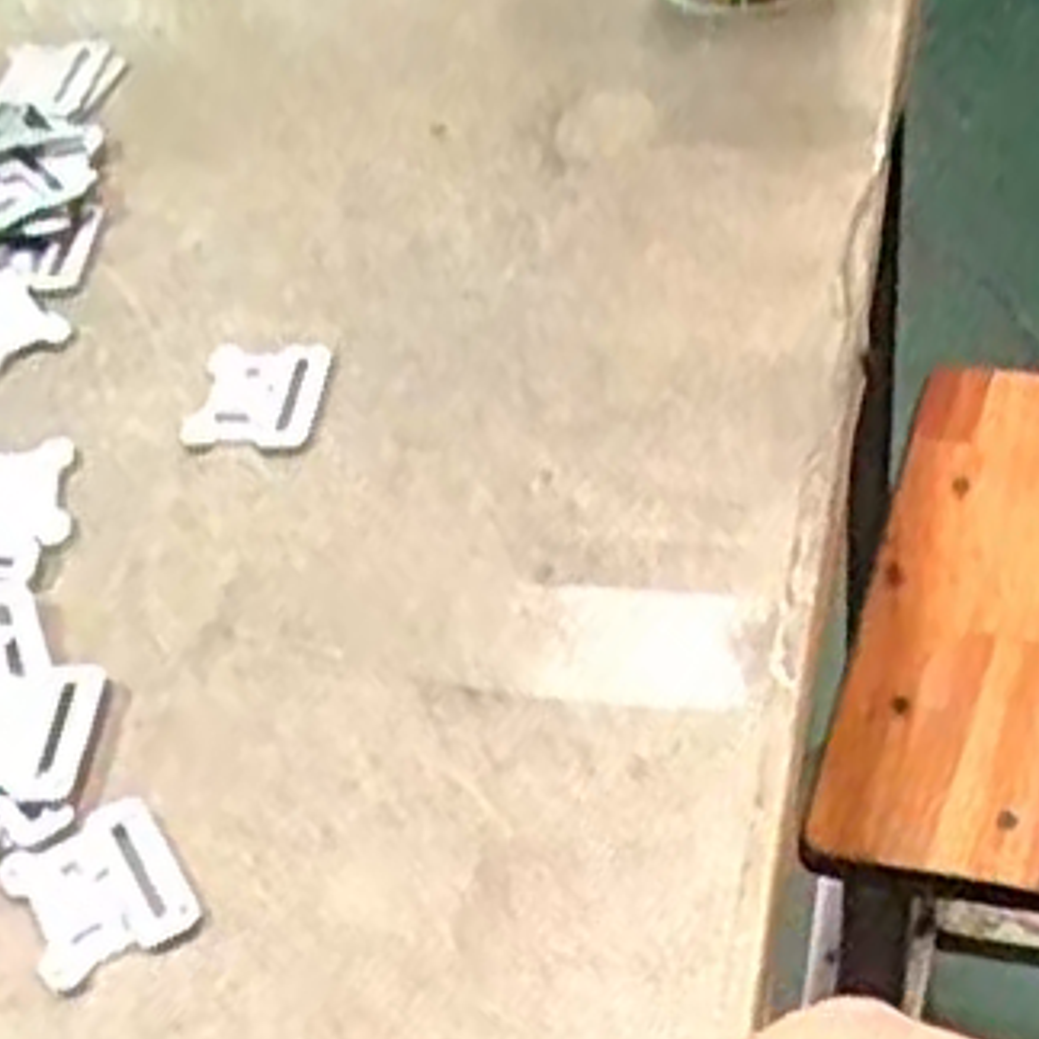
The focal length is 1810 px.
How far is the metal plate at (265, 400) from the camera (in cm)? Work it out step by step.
Opposite edges: (185, 418), (320, 418)
Physical size ~ 4.8 cm
Size in the image = 320 - 185 = 135 px
Depth = focal length * physical size / size in the image = 1810 * 4.8 / 135 = 64.4 cm
